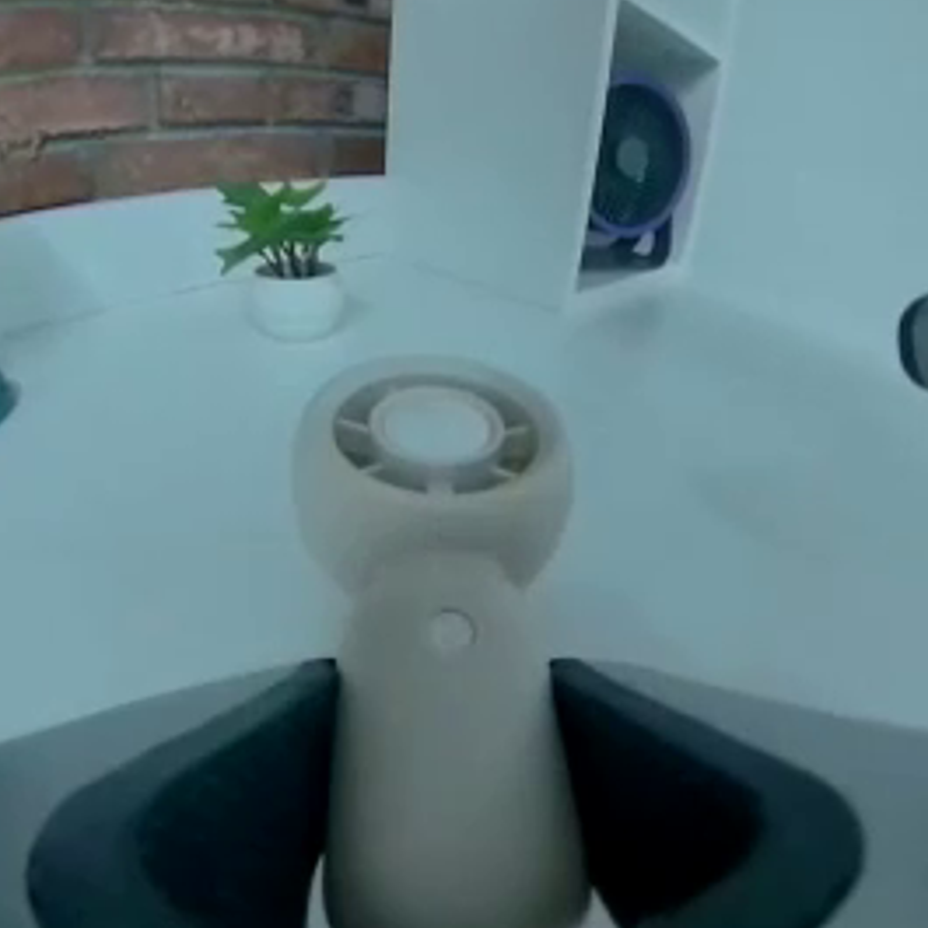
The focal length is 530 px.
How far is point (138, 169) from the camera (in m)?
0.428
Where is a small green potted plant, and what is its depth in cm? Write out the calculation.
Location: (281, 225)
Endpoints: (281, 183), (281, 337)
Size in the image = 337 - 183 = 154 px
Real size ≈ 9.9 cm
Depth = focal length · real size / size in the image = 530 · 9.9 / 154 = 34.1 cm
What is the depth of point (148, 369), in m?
0.294
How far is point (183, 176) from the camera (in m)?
0.462
